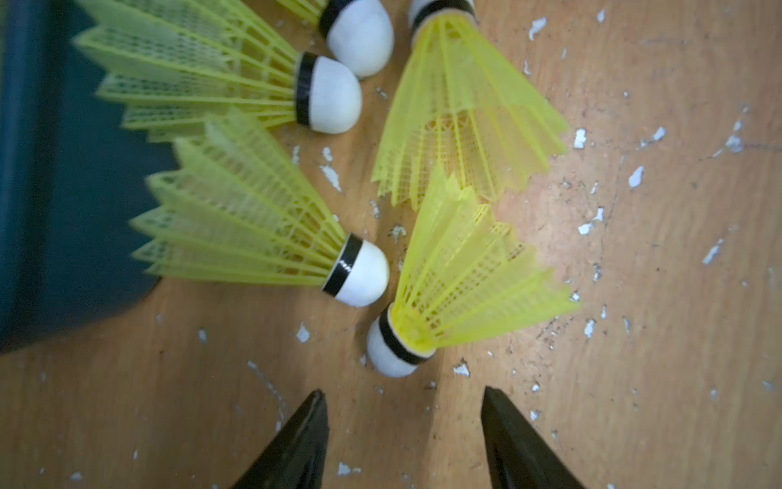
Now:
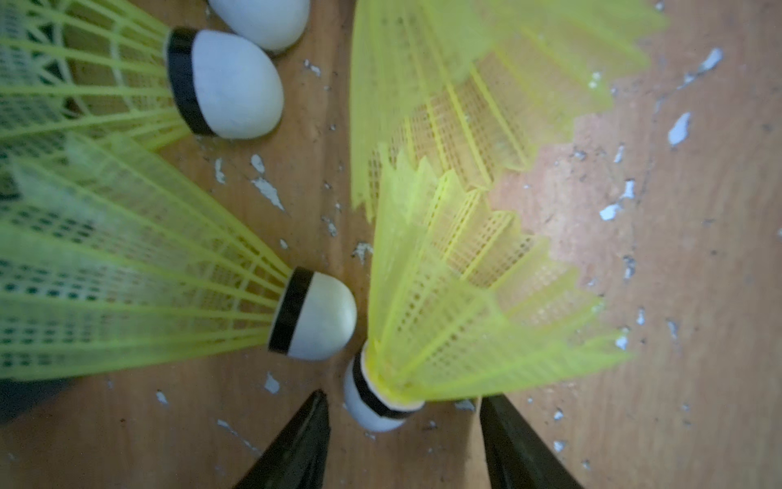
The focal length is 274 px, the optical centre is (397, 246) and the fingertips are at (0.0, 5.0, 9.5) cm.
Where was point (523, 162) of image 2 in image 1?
[520, 184]
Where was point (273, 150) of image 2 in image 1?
[340, 146]
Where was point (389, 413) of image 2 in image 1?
[406, 355]
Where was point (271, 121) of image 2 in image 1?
[350, 123]
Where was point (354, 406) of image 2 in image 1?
[376, 350]
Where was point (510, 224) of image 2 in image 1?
[508, 233]
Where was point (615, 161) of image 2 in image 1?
[591, 192]
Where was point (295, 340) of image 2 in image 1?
[345, 284]
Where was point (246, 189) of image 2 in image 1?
[315, 172]
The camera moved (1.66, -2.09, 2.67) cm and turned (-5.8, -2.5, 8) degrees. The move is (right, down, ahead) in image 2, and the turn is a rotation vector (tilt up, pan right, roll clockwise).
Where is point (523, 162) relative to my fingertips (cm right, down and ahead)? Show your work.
In image 1: (520, 184)
Lens distortion: small
Corrected for the turn = (520, 184) rotated by (5.8, 2.5, -8) degrees = (526, 134)
Disparity in y = 134 − 162 = -28 px
Pixels from centre = 134 − 246 = -112 px
Depth = (focal length × move down − pixels from centre × move ahead) / disparity = (274 × (-2.09) − (-112) × 2.67) / (-28) = (-572.66 − (-299.04)) / (-28) = -273.62 / (-28) = 9.8 cm
Right of the camera ≈ 4.5 cm
Down from the camera ≈ -2.8 cm
From the fingertips = (right, down, depth) − fingertips = (4.5, -2.8, 9.8) − (0.0, 5.0, 9.5) = (4.5, -7.8, 0.3) cm
Between the fingers? no
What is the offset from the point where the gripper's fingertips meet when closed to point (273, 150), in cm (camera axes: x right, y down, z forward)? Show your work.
In image 1: (340, 146)
Lens distortion: small
Corrected for the turn = (340, 146) rotated by (5.8, 2.5, -8) degrees = (335, 123)
Disparity in x = 335 − 273 = 62 px
Pixels from centre = 335 − 397 = -62 px
Depth = (focal length × move right − pixels from centre × move ahead) / disparity = (274 × 1.66 − (-62) × 2.67) / 62 = (454.84 − (-165.54)) / 62 = 620.38 / 62 = 10.0 cm
Right of the camera ≈ -4.5 cm
Down from the camera ≈ -3.3 cm
From the fingertips = (right, down, depth) − fingertips = (-4.5, -3.3, 10.0) − (0.0, 5.0, 9.5) = (-4.5, -8.3, 0.5) cm
Between the fingers? no
